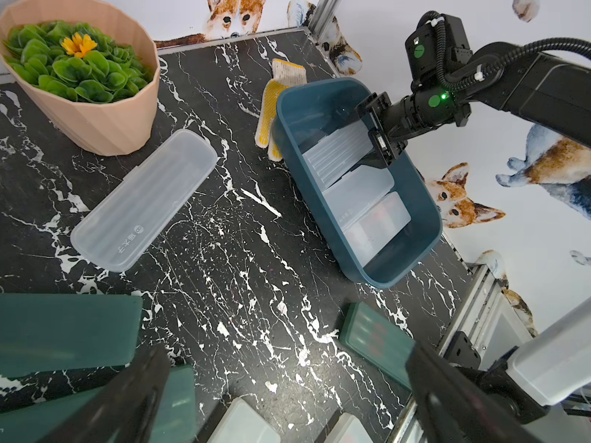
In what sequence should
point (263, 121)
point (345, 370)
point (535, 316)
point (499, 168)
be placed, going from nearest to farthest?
point (345, 370) < point (263, 121) < point (499, 168) < point (535, 316)

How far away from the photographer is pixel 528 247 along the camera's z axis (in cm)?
54.9

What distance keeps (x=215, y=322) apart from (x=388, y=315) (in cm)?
31.0

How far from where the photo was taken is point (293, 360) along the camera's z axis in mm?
368

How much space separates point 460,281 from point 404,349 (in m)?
0.256

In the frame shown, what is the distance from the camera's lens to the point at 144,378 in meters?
0.084

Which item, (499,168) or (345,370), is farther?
(499,168)

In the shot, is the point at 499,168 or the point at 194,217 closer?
the point at 194,217

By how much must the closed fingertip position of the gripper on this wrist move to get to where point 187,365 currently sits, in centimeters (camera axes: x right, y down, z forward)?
(-12.8, 11.2, 20.0)

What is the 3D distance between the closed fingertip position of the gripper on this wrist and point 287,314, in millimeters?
300

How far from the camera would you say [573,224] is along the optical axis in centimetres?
47.7

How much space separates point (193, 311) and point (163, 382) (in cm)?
25.5

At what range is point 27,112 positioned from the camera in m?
0.316

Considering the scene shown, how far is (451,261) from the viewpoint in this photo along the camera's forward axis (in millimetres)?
584

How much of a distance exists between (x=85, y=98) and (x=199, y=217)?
7.14 inches

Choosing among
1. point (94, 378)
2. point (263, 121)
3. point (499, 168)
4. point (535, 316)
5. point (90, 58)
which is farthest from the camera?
point (535, 316)

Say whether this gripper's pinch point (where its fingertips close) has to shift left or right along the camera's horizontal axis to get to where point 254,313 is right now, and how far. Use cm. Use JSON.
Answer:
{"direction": "left", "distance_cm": 5.9}

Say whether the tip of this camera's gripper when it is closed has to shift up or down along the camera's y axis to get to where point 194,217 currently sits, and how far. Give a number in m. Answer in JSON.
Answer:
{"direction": "up", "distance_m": 0.055}

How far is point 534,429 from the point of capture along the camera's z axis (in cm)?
53.0

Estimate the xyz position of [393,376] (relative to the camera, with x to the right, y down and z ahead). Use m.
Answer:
(0.159, 0.235, 0.408)

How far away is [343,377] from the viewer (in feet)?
1.292

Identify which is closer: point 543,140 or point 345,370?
point 345,370

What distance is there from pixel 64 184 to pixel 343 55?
2.167ft

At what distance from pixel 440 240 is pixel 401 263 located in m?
0.214

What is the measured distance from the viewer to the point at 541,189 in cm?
48.9

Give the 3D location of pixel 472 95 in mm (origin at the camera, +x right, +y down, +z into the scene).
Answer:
(218, -145, 305)

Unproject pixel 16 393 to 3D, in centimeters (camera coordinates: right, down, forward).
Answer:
(-28.0, 16.2, 24.5)
